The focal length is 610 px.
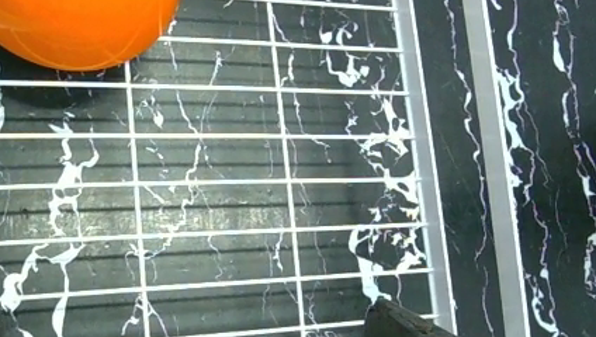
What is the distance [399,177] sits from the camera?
424 millimetres

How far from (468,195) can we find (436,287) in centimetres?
7.1

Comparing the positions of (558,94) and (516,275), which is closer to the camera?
(516,275)

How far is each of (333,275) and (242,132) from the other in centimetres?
10.6

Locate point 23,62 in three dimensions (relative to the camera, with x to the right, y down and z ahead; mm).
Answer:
(-155, -61, 331)

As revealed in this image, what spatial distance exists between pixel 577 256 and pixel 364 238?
175 millimetres

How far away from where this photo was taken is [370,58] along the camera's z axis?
1.424ft

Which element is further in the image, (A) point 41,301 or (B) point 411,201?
(B) point 411,201

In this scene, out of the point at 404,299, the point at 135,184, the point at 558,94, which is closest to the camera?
the point at 135,184

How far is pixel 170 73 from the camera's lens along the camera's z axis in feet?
1.210

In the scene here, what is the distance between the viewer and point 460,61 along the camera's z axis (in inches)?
18.36

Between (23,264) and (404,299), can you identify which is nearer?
(23,264)

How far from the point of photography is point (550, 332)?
1.481 feet

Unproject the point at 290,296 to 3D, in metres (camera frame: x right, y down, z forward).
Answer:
(-0.005, 0.079, 0.371)

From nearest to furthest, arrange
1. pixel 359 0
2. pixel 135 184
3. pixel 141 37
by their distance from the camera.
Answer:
pixel 141 37 < pixel 135 184 < pixel 359 0

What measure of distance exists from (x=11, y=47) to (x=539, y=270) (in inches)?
14.86

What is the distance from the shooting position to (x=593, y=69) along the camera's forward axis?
0.521 meters

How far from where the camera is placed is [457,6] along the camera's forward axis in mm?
476

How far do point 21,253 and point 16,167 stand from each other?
0.157 ft

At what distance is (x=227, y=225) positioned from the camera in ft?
1.193

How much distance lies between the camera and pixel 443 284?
1.359 feet

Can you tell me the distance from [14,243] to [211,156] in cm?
12.6

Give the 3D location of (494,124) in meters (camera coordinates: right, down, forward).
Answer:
(0.094, -0.021, 0.324)
